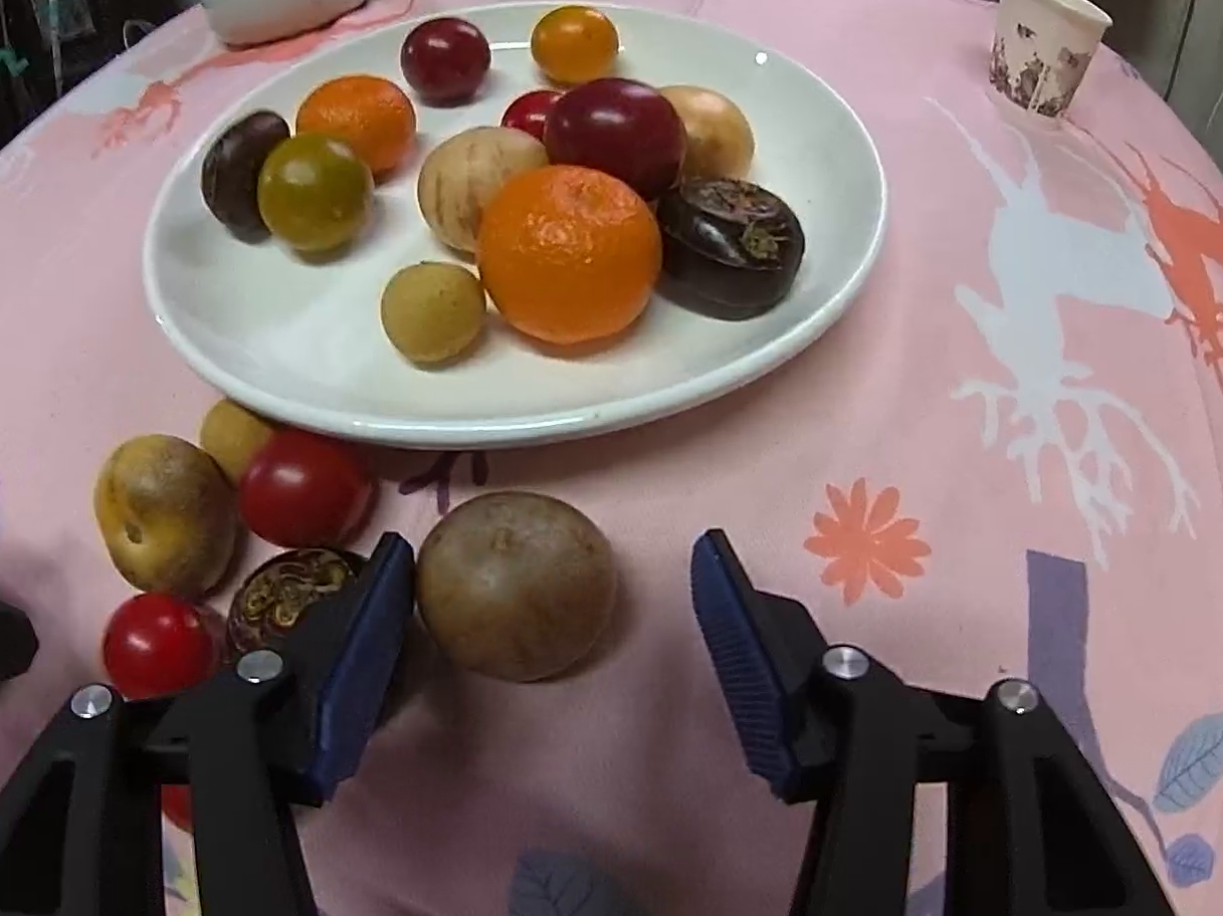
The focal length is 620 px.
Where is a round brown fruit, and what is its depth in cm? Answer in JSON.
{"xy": [520, 588], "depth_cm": 10.9}
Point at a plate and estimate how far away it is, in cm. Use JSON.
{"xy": [462, 425], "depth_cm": 11.9}
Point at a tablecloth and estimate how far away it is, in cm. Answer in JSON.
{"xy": [1015, 536], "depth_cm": 12.9}
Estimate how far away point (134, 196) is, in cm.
24.5
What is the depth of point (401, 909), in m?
0.092
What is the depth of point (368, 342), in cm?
17.2
